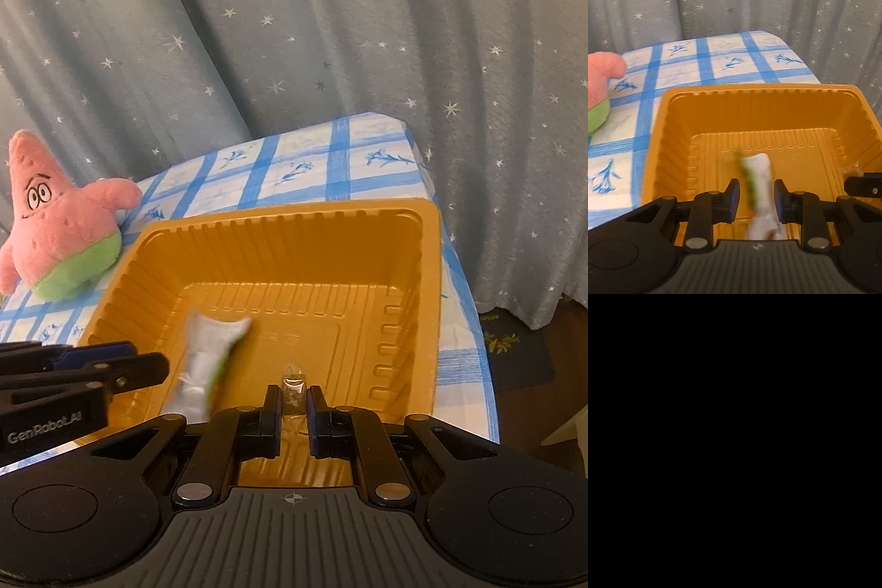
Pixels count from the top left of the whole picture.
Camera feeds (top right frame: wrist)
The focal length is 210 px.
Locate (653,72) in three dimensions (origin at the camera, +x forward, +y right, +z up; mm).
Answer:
(404, -180, 156)

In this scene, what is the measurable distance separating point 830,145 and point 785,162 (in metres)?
0.075

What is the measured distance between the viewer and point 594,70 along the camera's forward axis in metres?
0.253

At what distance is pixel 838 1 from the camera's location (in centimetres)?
51.9

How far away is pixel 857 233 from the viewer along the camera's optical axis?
0.193 ft

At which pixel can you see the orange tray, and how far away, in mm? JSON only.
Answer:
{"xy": [763, 90], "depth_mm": 253}

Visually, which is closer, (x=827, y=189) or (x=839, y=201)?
(x=839, y=201)

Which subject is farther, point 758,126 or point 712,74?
point 712,74

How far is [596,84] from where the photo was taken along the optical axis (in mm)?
258

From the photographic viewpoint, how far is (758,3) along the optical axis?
0.486m

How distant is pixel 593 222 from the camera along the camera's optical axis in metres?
0.218

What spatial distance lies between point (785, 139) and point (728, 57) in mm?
248

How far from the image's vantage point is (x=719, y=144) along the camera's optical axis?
0.284m

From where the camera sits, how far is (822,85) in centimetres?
25.6

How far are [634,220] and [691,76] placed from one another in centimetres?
35.4

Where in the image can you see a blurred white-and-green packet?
(762, 179)

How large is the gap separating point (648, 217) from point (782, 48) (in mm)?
487

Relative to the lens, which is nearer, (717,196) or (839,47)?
(717,196)

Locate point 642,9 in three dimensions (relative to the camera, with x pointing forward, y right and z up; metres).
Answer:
(0.391, -0.239, 0.326)
